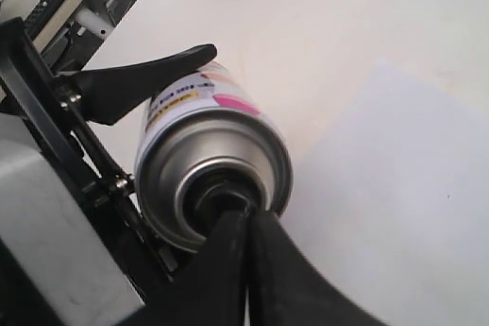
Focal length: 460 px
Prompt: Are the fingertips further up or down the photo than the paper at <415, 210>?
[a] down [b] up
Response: [a]

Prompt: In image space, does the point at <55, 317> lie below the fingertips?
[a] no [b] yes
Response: [b]

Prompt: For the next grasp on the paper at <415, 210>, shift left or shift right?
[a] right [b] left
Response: [a]

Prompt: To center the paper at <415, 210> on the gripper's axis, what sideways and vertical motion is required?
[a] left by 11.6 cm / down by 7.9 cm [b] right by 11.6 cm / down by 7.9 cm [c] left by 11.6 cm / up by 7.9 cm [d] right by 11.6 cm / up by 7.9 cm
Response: [b]

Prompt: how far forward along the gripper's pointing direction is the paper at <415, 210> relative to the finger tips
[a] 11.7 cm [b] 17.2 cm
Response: [b]

